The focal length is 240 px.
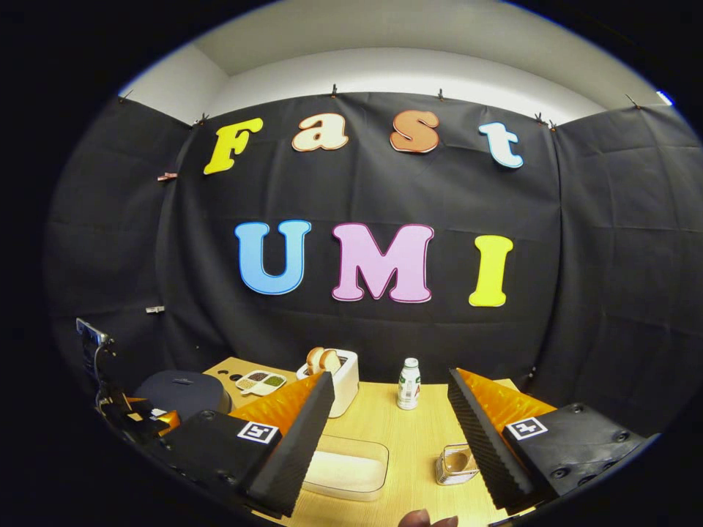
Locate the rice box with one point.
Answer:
(347, 465)

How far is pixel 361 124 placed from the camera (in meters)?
0.85

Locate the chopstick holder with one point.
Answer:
(455, 465)

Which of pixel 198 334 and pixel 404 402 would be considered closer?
pixel 404 402

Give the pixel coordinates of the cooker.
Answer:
(184, 391)

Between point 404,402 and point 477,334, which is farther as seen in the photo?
point 477,334

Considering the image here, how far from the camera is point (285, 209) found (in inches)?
33.61

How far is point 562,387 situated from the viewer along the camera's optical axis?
57.1 cm

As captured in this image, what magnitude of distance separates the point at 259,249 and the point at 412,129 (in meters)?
0.86

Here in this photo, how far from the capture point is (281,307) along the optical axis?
0.88 metres

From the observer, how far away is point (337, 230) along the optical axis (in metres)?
0.86

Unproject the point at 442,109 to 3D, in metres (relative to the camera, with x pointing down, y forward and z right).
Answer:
(-0.870, 0.857, 0.403)

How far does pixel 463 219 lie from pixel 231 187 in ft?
3.17

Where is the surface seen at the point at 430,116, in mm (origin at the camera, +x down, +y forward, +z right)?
(-789, 857, 335)

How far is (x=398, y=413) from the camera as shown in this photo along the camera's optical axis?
1.864 ft

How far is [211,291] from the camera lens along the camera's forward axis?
0.84m

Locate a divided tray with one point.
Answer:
(261, 380)

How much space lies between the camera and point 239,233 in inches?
33.67

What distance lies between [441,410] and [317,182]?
3.286ft

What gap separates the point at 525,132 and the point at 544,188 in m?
0.40
